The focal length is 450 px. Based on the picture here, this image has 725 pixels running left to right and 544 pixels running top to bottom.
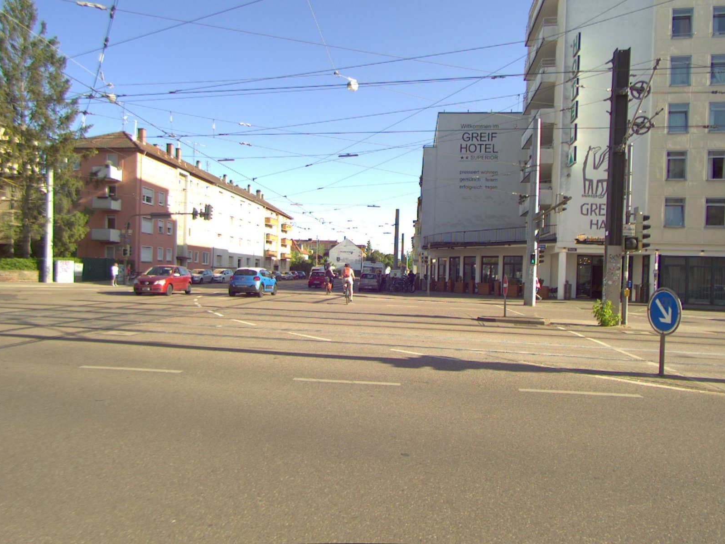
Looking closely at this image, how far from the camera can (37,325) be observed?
8.98 meters

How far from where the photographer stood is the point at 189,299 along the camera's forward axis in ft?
53.9

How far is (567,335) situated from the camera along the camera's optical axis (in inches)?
405

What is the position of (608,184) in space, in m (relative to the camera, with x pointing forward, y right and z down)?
(14.13, 7.72, -2.64)

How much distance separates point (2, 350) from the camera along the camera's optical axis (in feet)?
21.3

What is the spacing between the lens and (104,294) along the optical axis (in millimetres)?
17229

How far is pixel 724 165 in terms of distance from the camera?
1096 inches

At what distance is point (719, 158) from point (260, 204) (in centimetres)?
6268

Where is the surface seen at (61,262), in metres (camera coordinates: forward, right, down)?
(33.10, -22.57, -0.69)

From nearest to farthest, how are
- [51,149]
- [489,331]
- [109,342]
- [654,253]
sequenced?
[109,342] → [489,331] → [654,253] → [51,149]

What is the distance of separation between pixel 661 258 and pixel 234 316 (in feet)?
93.1

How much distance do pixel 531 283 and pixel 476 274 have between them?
12.0 m

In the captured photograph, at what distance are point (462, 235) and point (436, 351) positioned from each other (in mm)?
35118

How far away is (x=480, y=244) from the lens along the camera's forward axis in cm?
3762

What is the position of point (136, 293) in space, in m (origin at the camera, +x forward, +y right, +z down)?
(18.45, -9.42, 0.87)

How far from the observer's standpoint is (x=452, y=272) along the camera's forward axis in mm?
40878

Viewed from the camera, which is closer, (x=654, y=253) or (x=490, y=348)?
(x=490, y=348)

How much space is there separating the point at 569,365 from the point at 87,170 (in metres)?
39.4

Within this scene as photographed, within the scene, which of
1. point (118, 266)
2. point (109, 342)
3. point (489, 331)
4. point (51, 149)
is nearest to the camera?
point (109, 342)

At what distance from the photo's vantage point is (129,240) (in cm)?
4173

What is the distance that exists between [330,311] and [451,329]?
187 inches

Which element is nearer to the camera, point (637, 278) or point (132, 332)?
point (132, 332)

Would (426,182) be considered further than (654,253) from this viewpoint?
Yes
